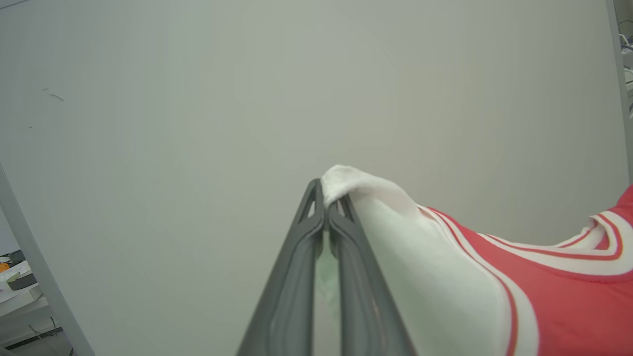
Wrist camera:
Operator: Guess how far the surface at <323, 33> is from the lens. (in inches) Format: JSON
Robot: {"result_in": 15.1}
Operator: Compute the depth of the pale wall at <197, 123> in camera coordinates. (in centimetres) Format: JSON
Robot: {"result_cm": 36.3}
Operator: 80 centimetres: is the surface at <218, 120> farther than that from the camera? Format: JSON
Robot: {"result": false}
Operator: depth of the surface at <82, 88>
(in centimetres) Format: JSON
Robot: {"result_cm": 33.8}
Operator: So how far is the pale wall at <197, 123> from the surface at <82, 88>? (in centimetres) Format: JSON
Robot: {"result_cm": 17.2}
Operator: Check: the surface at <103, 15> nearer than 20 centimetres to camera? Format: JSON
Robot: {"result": false}
